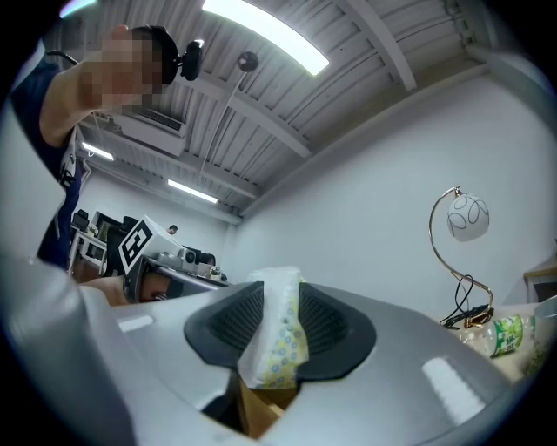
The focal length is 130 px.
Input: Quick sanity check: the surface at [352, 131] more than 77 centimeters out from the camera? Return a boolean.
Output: true
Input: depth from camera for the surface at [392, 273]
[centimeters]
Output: 78.7 centimeters.
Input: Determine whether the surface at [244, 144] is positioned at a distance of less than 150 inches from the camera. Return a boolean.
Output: true
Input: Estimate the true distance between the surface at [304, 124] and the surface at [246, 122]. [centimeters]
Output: My estimate is 89.3 centimeters.
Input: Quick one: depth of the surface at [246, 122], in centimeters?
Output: Approximately 175.2 centimeters.
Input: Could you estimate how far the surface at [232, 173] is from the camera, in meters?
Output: Approximately 2.883 meters.
